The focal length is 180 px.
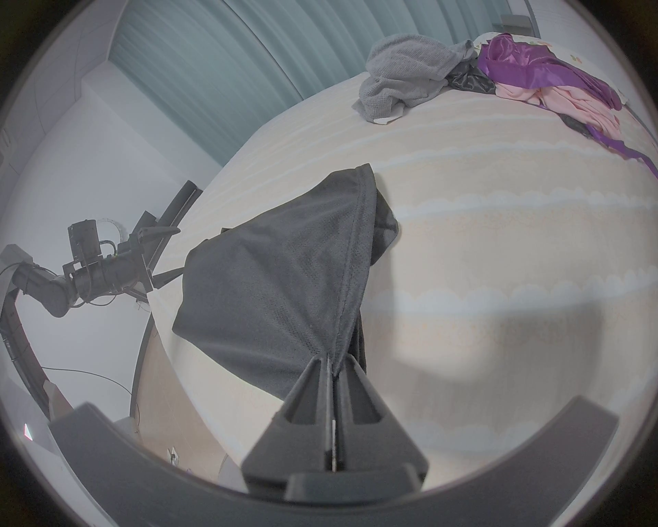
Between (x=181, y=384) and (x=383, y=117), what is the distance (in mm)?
513

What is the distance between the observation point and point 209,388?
15.4cm

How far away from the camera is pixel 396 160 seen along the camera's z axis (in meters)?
0.171

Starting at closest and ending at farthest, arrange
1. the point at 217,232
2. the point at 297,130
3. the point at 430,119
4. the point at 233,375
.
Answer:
1. the point at 233,375
2. the point at 430,119
3. the point at 217,232
4. the point at 297,130

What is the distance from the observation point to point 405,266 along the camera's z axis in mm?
117

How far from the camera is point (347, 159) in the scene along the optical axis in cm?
21.9

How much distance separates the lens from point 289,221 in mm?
181

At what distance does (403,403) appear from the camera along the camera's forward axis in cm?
7.9

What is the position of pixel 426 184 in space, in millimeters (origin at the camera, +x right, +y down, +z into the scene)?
(87, -70, 137)

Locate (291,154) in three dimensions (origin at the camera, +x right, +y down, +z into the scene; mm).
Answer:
(-80, -235, 341)

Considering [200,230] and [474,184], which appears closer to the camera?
[474,184]

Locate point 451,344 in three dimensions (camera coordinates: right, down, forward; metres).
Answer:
(0.068, 0.044, 0.081)

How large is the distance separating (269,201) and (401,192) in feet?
0.692

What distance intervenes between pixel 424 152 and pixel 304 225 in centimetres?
15.1

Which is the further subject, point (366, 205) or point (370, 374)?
point (366, 205)

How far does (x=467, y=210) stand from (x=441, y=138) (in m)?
0.114

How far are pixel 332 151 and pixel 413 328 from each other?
271 millimetres

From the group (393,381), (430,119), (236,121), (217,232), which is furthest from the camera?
(236,121)

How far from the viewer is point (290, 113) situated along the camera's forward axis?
0.793 meters

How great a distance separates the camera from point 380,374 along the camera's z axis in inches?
3.65

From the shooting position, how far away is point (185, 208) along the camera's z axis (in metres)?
1.795

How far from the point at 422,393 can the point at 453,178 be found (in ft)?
0.536

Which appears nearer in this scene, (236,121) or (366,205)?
(366,205)
